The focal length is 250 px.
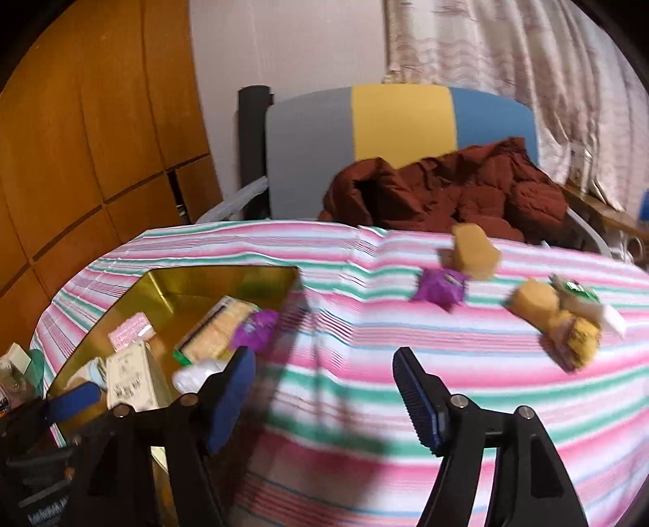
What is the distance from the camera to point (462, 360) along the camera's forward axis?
201 millimetres

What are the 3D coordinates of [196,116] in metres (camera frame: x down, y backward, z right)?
(-0.951, -1.039, -0.717)

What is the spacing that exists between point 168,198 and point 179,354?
110.1 cm

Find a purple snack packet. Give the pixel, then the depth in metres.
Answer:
(255, 329), 0.215 metres

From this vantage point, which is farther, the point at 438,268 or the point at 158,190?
the point at 158,190

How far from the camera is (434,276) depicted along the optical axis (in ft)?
0.852

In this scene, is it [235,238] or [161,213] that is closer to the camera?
[235,238]

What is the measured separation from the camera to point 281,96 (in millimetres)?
975

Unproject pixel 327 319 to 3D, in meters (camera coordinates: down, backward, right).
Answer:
(0.038, -0.263, 0.005)

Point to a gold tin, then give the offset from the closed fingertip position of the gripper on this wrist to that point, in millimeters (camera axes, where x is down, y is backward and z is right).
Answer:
(170, 283), offset (-37, -211, -240)

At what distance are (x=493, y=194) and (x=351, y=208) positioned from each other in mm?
539

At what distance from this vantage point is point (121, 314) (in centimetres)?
27.9

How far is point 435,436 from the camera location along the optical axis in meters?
0.062

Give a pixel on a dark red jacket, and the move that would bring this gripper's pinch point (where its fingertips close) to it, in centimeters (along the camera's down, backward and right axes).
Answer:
(446, 194), offset (-34.4, -61.6, 42.5)

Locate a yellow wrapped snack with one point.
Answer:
(575,334)

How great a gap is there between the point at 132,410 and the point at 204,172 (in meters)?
1.474

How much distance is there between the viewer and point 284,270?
0.876 ft

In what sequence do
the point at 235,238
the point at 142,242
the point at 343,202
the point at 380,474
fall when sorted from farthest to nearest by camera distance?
the point at 142,242 > the point at 343,202 > the point at 235,238 > the point at 380,474

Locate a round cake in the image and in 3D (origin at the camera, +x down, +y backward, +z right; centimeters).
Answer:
(533, 301), at (2.0, -20.6, 23.7)

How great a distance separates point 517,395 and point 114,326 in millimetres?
495

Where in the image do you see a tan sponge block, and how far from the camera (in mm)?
[474, 249], 269 mm

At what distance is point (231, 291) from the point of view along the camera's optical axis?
1.031ft

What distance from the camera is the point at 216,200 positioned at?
136.8 cm
